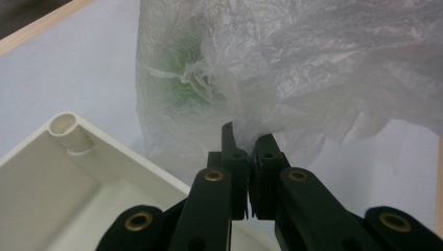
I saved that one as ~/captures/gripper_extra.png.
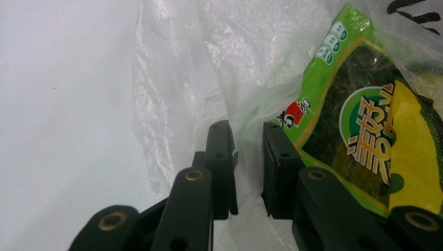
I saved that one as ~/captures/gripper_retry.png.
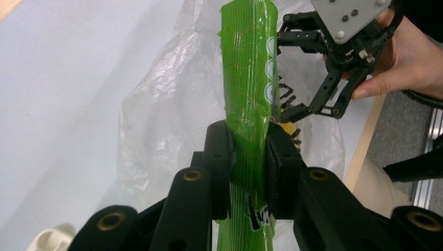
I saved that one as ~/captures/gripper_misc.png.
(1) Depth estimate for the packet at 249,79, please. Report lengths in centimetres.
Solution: 9.3cm
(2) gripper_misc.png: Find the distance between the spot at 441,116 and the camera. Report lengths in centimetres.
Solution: 130.3cm
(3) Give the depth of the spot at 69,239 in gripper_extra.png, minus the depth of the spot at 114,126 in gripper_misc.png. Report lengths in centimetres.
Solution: -9.9cm
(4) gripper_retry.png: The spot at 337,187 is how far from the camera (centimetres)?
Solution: 6.2cm
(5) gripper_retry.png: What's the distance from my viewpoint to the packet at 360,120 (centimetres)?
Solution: 11.2cm
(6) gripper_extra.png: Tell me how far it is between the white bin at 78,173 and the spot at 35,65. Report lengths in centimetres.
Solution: 19.0cm
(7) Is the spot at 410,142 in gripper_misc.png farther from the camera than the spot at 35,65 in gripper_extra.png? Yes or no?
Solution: yes
